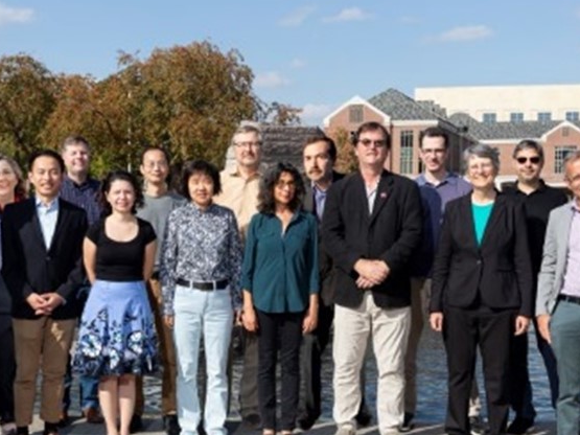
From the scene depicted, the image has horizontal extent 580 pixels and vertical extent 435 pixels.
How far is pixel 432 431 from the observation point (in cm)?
698

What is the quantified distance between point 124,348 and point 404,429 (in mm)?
2159

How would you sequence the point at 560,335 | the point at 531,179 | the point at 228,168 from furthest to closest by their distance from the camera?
the point at 228,168 > the point at 531,179 > the point at 560,335

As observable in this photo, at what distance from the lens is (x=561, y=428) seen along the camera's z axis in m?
5.79

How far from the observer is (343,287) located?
641 centimetres

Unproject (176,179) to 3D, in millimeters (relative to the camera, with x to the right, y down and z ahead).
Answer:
(-904, -303, 7778)

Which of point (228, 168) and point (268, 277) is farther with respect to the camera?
point (228, 168)

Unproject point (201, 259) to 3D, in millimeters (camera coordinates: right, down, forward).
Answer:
(-566, 270, 6241)

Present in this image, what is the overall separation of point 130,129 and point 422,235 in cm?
3393

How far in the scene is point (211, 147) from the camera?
36.9 meters

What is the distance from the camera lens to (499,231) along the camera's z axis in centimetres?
608

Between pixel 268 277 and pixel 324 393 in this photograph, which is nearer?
pixel 268 277

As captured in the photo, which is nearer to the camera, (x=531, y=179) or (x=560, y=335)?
(x=560, y=335)

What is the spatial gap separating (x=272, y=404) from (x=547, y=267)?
1942 mm

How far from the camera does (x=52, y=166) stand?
6.22m

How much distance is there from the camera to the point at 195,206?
6329 millimetres

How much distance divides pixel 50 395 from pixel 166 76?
3278 cm

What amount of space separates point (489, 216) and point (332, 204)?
100cm

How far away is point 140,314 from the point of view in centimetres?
610

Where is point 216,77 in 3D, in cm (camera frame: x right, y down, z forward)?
(-283, -539, 3803)

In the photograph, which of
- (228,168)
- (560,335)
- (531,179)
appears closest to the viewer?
(560,335)

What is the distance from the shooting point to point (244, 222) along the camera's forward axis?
22.6ft

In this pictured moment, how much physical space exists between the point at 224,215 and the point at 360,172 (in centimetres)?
95
